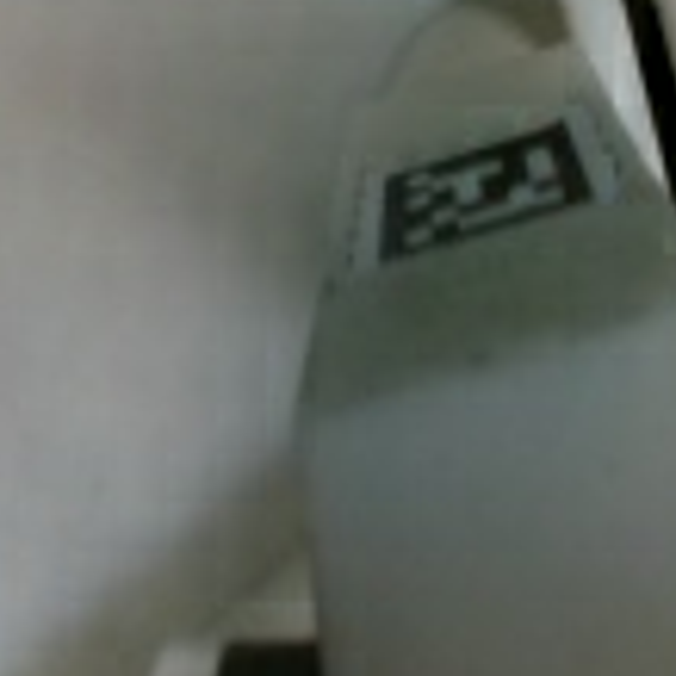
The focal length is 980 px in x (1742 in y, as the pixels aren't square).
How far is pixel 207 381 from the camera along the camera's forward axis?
0.165 meters

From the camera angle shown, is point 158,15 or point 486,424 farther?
point 158,15

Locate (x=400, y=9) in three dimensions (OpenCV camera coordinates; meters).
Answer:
(0.009, -0.029, 0.151)

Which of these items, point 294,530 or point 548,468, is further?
point 294,530

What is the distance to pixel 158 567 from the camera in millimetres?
170

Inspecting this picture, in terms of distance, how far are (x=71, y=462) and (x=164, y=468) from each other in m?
0.015

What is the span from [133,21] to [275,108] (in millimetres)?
23

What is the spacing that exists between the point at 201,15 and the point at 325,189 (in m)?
0.024

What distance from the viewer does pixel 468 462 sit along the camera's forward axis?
0.230ft

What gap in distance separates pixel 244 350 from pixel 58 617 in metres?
0.040

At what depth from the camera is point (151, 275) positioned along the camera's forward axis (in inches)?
6.39

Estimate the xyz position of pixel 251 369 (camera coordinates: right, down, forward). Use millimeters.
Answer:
(-14, 3, 164)

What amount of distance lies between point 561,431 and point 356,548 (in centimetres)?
1.5

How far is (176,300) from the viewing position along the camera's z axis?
0.534 feet

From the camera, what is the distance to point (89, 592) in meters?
0.172

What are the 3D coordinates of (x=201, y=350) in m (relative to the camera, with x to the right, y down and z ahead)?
(-0.022, 0.001, 0.164)

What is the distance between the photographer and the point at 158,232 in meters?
0.161

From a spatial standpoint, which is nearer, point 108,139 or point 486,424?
point 486,424

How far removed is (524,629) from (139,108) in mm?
103

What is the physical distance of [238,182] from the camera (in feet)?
0.520

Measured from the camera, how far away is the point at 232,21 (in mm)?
154
